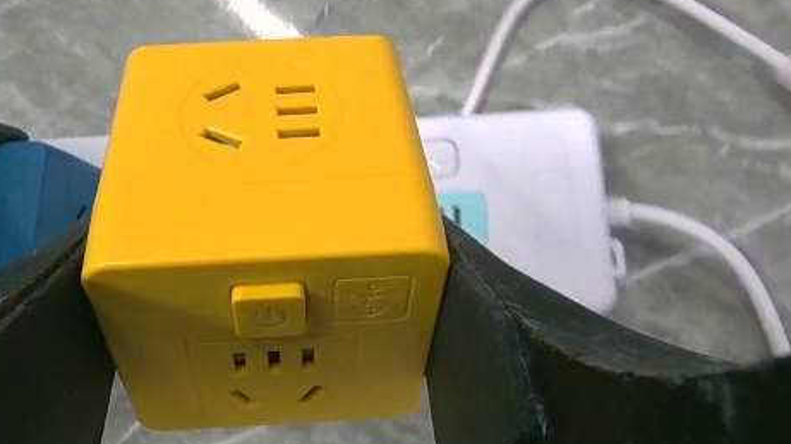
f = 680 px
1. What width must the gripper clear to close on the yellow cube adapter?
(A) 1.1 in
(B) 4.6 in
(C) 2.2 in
(C)
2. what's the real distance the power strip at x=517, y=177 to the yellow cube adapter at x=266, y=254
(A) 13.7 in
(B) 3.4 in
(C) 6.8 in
(C)
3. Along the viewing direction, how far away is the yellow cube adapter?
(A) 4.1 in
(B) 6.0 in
(A)
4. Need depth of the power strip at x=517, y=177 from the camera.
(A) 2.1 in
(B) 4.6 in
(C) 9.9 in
(C)
